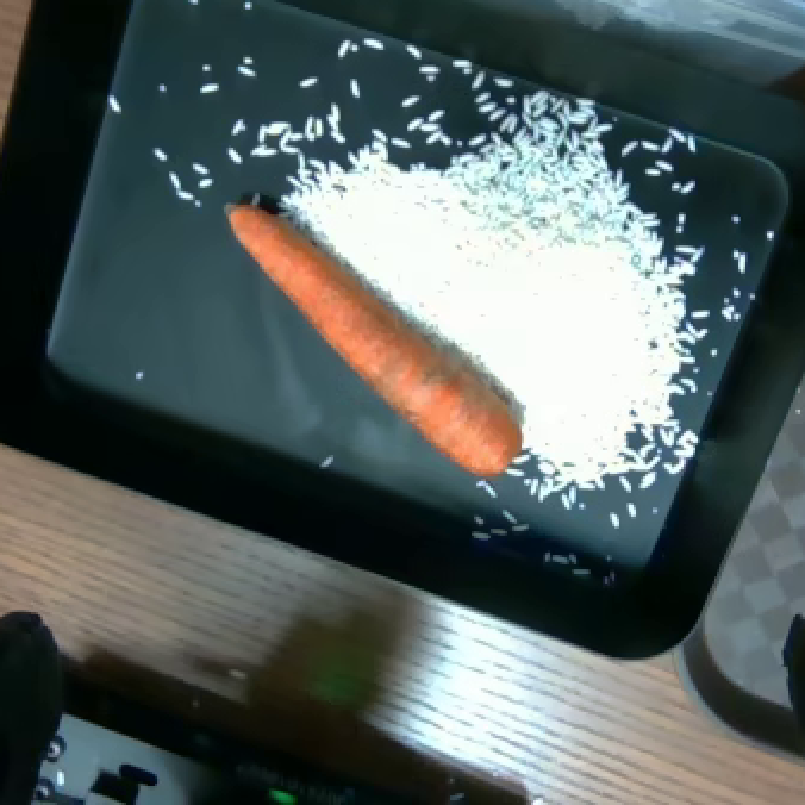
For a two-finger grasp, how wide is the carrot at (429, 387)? 24 mm
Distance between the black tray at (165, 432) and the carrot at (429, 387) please 112 mm
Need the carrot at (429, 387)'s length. 134 mm
